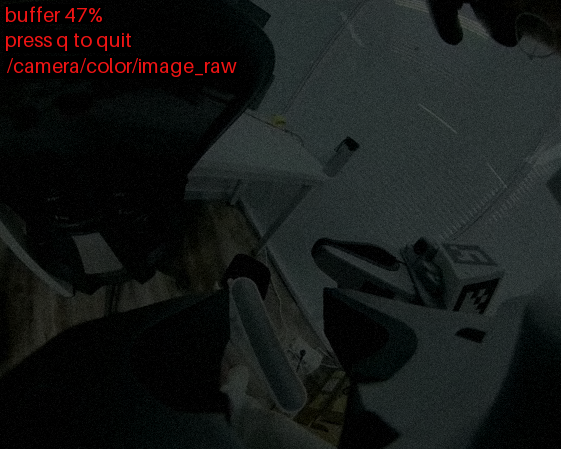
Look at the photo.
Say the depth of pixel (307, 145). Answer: About 92.5 cm.
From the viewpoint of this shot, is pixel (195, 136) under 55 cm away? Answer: Yep.
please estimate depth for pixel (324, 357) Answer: About 90.6 cm.
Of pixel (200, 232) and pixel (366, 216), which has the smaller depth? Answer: Pixel (366, 216).
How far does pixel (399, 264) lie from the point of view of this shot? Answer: About 15.2 cm.
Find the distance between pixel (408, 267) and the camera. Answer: About 14.6 cm.
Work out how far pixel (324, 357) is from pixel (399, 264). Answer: About 113.5 cm.
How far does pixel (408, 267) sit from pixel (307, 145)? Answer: About 94.2 cm.
